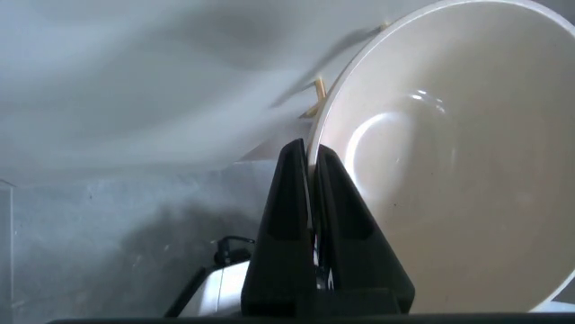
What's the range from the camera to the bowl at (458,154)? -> 19.7 cm
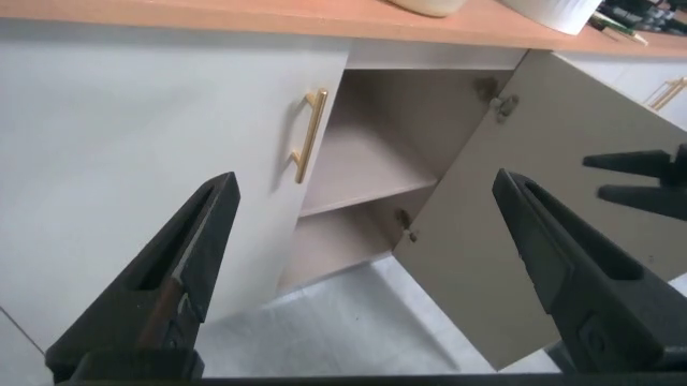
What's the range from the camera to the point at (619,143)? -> 56.3 cm
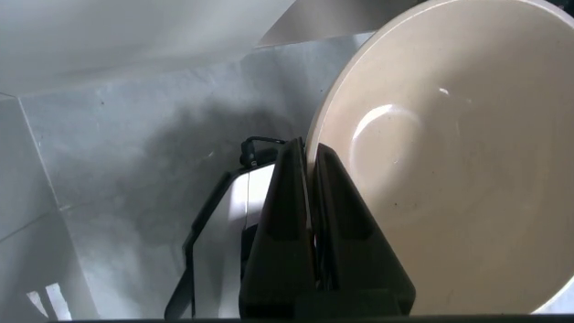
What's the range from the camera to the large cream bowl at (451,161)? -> 18.7 cm
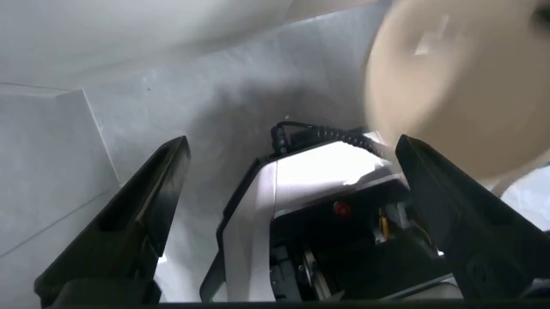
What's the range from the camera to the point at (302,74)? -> 66.3 cm
